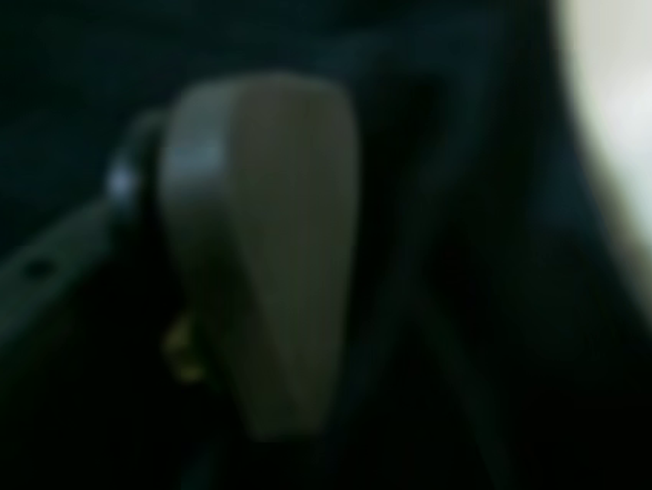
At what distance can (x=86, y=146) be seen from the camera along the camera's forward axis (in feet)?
0.519

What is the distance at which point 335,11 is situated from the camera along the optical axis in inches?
5.62

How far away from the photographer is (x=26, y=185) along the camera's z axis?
0.161 m

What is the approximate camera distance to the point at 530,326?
128mm

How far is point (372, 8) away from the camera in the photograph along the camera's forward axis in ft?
0.461

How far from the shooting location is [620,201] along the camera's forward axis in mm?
138

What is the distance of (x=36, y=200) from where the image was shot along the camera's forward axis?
16.0 cm

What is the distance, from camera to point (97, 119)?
158mm
